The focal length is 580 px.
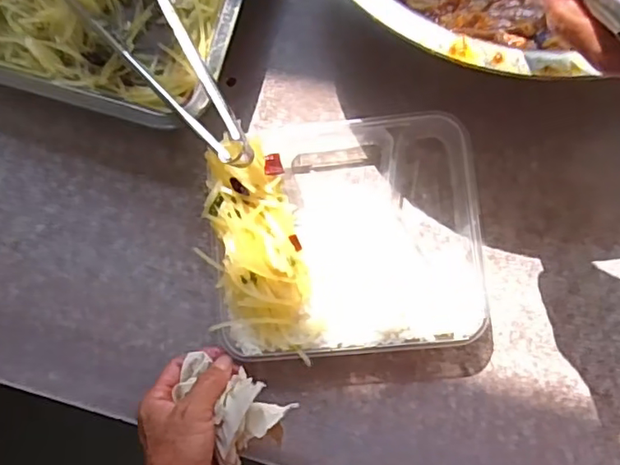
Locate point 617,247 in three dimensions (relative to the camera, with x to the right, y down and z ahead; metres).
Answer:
(0.242, 0.012, 0.460)

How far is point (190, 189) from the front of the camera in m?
0.506

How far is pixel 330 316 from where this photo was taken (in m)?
0.457

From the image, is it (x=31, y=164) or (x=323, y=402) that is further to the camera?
(x=31, y=164)

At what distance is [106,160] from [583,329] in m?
0.423

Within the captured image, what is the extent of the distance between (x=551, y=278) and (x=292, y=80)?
270 millimetres

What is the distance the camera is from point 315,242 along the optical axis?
1.577 ft

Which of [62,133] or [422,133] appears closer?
[422,133]

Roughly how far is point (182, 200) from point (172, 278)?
68 millimetres

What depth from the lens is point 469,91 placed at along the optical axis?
1.589 ft

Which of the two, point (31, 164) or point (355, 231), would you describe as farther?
point (31, 164)

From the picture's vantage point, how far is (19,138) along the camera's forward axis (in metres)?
0.528

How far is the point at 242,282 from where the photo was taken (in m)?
0.448

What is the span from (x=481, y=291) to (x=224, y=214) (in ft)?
0.680

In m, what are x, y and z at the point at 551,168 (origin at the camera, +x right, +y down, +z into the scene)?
(0.196, -0.053, 0.475)

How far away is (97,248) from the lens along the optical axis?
0.510 metres

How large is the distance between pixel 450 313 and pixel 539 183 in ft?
0.435

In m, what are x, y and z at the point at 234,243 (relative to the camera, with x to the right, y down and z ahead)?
(-0.058, 0.009, 0.453)

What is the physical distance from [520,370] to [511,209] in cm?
12.9

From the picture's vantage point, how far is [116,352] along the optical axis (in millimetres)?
499

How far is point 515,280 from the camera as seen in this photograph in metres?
0.467
